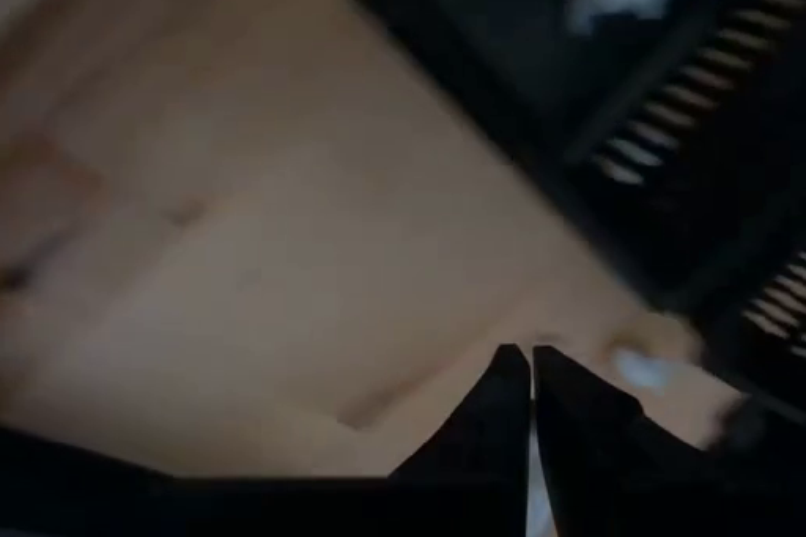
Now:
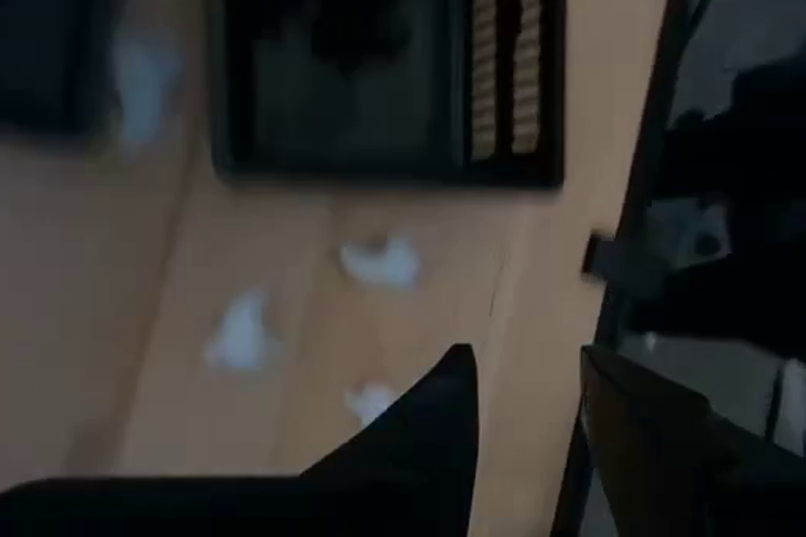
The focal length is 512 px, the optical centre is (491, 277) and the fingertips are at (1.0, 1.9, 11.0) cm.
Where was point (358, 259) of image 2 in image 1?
[632, 359]
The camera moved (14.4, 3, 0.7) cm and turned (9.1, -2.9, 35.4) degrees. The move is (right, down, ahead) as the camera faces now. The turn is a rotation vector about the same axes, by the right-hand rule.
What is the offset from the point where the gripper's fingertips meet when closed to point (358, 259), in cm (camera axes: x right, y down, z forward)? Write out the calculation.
Same point in image 1: (632, 359)
Lens distortion: small
With the camera's turn undone = (632, 359) rotated by (-9.1, 2.9, -35.4) degrees = (710, 331)
Parallax in x = 710 - 358 = 352 px
Pixels from centre = 710 - 491 = 219 px
Depth = (focal length * move right - pixels from centre * move ahead) / parallax = (512 * 14.4 - 219 * 0.7) / 352 = (7372.8 - 153.3) / 352 = 7219.5 / 352 = 20.5 cm
Right of the camera = (x - centre x) * depth / focal length = (358 - 491) * 20.5 / 512 = -5.3 cm
Down from the camera = (y - centre y) * depth / focal length = (259 - 277) * 20.5 / 512 = -0.7 cm
From the fingertips = (right, down, depth) - fingertips = (-5.3, -0.7, 20.5) - (1.0, 1.9, 11.0) = (-6.3, -2.6, 9.5) cm
Would the fingertips close on that exact spot? no
